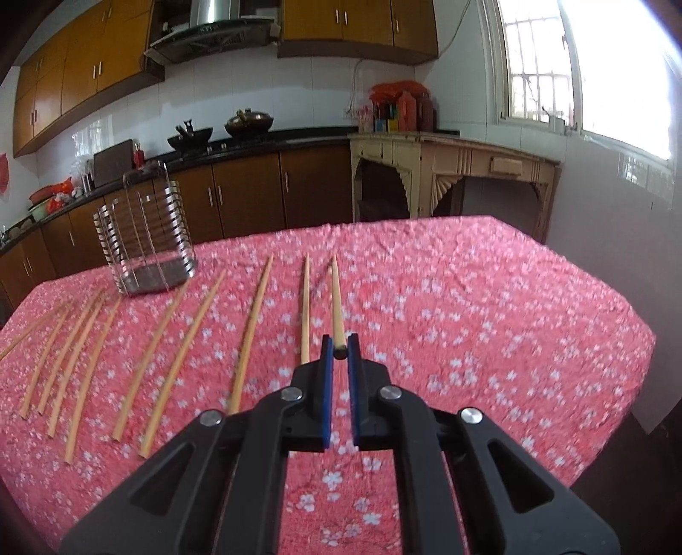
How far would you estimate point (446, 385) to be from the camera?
0.601ft

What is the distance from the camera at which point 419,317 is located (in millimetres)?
256

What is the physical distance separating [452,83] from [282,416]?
2.021m

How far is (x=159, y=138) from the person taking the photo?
1399mm

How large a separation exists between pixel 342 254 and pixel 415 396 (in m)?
0.321

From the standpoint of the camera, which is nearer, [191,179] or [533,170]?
[533,170]

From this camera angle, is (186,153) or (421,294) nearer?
(421,294)

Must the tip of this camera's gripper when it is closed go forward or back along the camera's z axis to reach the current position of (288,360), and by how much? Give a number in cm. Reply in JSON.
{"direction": "forward", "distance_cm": 8.3}

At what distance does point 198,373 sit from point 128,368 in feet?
0.286

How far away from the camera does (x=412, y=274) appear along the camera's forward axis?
0.334 m

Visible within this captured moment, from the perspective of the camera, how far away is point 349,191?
4.885 ft

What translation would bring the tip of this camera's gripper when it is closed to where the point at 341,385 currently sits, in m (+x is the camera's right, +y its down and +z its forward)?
(0.000, 0.045, 0.061)

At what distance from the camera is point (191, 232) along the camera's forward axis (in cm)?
134.1

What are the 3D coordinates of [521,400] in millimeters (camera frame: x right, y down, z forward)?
(148, 99, 159)

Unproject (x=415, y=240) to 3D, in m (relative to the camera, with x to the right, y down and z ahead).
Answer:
(0.129, -0.065, 0.430)

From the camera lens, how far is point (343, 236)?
44.7cm

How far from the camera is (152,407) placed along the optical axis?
155 millimetres

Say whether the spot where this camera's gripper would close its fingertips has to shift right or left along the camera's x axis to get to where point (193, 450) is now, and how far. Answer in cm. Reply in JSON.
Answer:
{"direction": "left", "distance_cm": 4.2}

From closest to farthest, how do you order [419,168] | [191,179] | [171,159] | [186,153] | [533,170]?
1. [419,168]
2. [533,170]
3. [191,179]
4. [186,153]
5. [171,159]

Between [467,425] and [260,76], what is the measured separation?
211.6cm

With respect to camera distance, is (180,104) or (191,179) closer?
(191,179)

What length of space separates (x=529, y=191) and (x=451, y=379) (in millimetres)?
1350

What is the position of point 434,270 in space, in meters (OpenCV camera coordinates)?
(0.129, -0.011, 0.340)

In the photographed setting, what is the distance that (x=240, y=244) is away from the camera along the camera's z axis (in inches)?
16.75

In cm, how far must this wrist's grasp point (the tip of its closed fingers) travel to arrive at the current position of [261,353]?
11.7

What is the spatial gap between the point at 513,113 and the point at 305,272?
5.588 feet

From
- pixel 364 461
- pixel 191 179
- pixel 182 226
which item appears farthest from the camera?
pixel 191 179
